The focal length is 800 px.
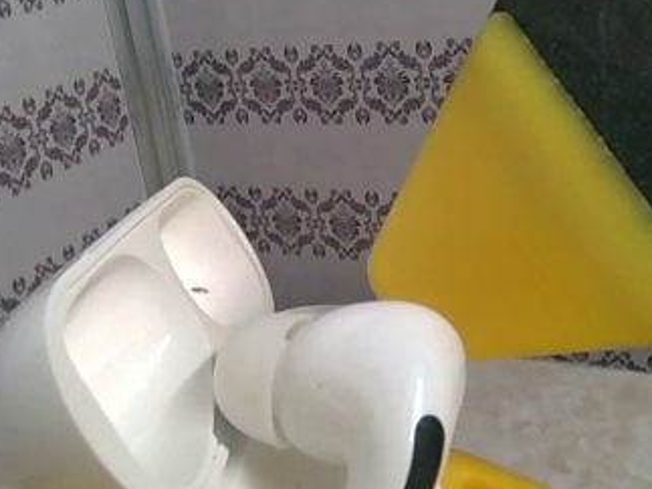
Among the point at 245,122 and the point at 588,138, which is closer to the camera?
the point at 588,138

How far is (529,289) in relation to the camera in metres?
0.08

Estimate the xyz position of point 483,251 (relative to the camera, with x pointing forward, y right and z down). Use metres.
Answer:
(0.083, 0.016, 0.001)

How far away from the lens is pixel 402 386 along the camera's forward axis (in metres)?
0.07

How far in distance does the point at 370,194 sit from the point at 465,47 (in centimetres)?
15.9

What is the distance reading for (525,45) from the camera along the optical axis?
0.240 ft

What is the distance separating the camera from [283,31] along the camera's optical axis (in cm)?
67.3

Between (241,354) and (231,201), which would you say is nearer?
(241,354)

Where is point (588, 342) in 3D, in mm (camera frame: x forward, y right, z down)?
(77, 25, 9)

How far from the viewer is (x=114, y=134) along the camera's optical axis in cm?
72.8

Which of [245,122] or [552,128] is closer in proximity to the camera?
[552,128]

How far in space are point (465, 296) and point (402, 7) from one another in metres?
0.57

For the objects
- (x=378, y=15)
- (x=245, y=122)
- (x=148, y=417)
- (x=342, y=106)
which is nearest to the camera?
(x=148, y=417)

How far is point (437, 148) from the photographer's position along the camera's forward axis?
8.3 centimetres

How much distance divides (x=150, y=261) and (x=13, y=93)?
0.60 meters

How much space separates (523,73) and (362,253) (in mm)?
667

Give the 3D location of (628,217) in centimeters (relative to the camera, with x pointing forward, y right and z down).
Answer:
(7.0, 2.7, -0.2)

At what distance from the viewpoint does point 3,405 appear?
5.9 centimetres

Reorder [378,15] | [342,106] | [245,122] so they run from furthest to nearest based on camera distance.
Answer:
1. [245,122]
2. [342,106]
3. [378,15]

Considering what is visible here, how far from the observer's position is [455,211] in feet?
0.28

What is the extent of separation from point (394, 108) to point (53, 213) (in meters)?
0.30

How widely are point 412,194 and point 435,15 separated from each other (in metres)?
0.56

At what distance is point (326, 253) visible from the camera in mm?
756
